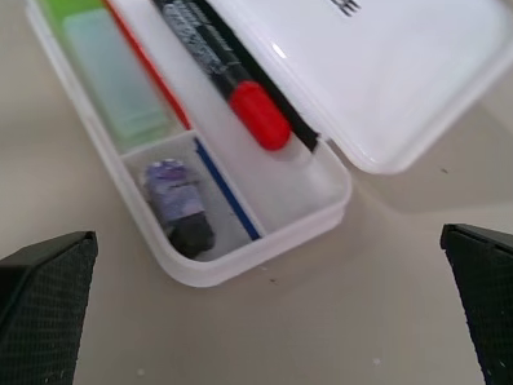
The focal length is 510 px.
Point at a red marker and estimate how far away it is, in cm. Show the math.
Position in the image: (247, 98)
Edges: (206, 72), (233, 51)
Apparent size = sqrt((233 - 206)**2 + (72 - 51)**2) = 34 px
Real size ~ 1.7 cm
Distance = focal length * real size / apparent size = 510 * 1.7 / 34 = 25.5 cm
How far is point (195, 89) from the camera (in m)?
0.252
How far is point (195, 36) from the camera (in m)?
0.261
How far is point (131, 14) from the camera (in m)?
0.279
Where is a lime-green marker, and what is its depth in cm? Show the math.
Position in the image: (129, 105)
Edges: (79, 72), (125, 44)
Apparent size = sqrt((125 - 79)**2 + (72 - 44)**2) = 54 px
Real size ~ 2.7 cm
Distance = focal length * real size / apparent size = 510 * 2.7 / 54 = 25.5 cm
